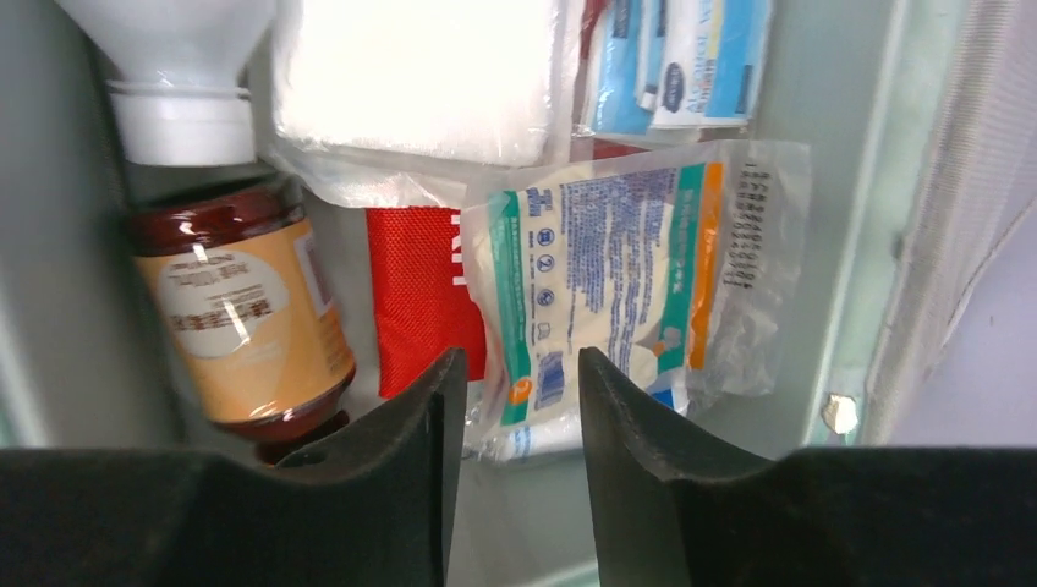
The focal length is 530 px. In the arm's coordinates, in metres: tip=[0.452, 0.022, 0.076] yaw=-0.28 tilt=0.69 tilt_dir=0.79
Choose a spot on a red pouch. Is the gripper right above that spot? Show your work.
Red pouch: at (426, 311)
Where the gripper would land: (506, 339)
Error right in the picture ≈ -0.020 m
Error up in the picture ≈ 0.004 m
Picture right, in the arm's axes = (cos(yaw), sin(yaw)) = (cos(-0.28), sin(-0.28)) = (0.961, -0.276)
Picture up, in the arm's axes = (-sin(yaw), cos(yaw)) = (0.276, 0.961)
Move = error right × picture right + error up × picture up = -0.020 × (0.961, -0.276) + 0.004 × (0.276, 0.961) = (-0.018, 0.009) m
Target = tip + move = (0.452, 0.022) + (-0.018, 0.009) = (0.434, 0.031) m
Distance to move = √((-0.018)² + 0.009²) = 0.02012 m
Lined up (within 0.02 m)? 0.02012 ≥ 0.02, so no
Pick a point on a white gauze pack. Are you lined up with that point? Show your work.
White gauze pack: at (635, 251)
Where the gripper would land: (506, 339)
Error right in the picture ≈ 0.047 m
Error up in the picture ≈ 0.022 m
Picture right, in the arm's axes = (cos(yaw), sin(yaw)) = (cos(-0.28), sin(-0.28)) = (0.961, -0.276)
Picture up, in the arm's axes = (-sin(yaw), cos(yaw)) = (0.276, 0.961)
Move = error right × picture right + error up × picture up = 0.047 × (0.961, -0.276) + 0.022 × (0.276, 0.961) = (0.051, 0.008) m
Target = tip + move = (0.452, 0.022) + (0.051, 0.008) = (0.503, 0.030) m
Distance to move = √(0.051² + 0.008²) = 0.052 m
Lined up (within 0.02 m)? 0.052 ≥ 0.02, so no
